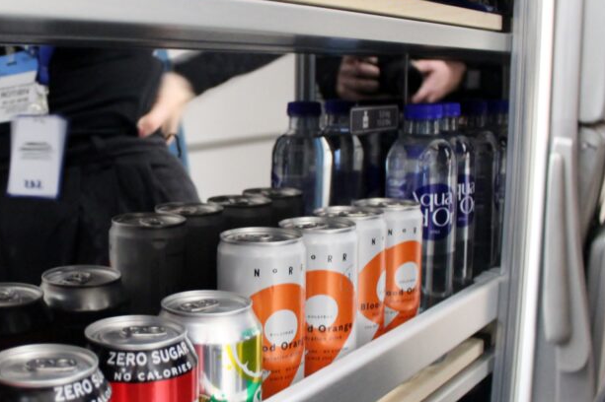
Operator: I'm curious how wide the white and orange can at [268, 294] is. (in cm) Round it. Tell me briefly.
Robot: Close to 5cm.
Operator: Find the true width of the clear water bottle at [431, 189]. (in cm) Round it. Tell me briefly.
Robot: roughly 6cm
Operator: Identify the one closer to the camera: the clear water bottle at [431, 189] or the green sprite can at [221, 351]. Tell me briefly.
Robot: Going with the green sprite can.
